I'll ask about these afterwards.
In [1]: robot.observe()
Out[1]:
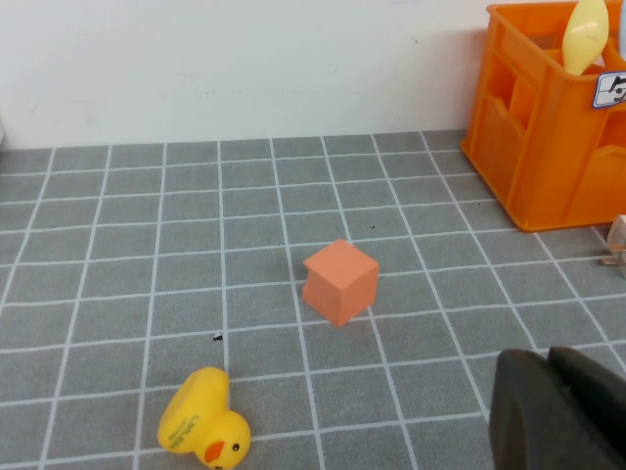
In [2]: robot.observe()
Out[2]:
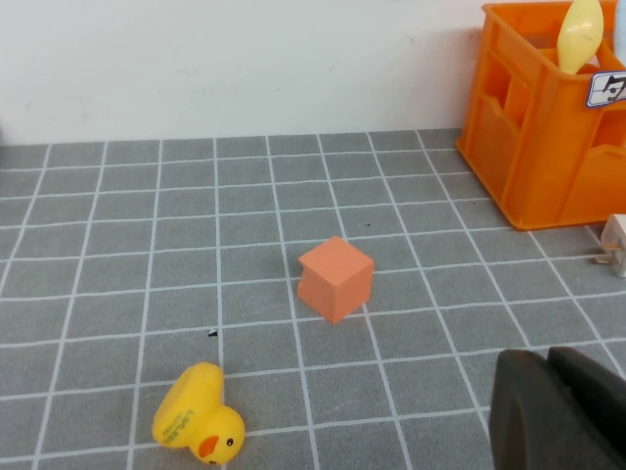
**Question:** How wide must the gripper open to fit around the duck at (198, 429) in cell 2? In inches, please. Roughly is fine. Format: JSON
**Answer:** {"estimate_in": 2}

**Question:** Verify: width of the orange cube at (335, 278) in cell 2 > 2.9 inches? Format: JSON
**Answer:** {"estimate": false}

